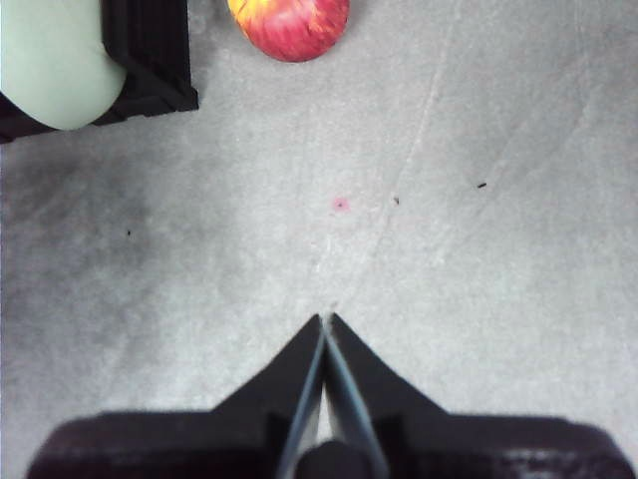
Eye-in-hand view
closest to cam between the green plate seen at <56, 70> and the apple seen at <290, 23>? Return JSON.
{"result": "green plate"}
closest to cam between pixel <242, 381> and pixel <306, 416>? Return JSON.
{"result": "pixel <306, 416>"}
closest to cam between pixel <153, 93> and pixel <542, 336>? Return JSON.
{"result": "pixel <542, 336>"}
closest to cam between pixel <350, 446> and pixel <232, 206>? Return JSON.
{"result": "pixel <350, 446>"}
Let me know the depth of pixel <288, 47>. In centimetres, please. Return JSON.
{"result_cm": 27.0}
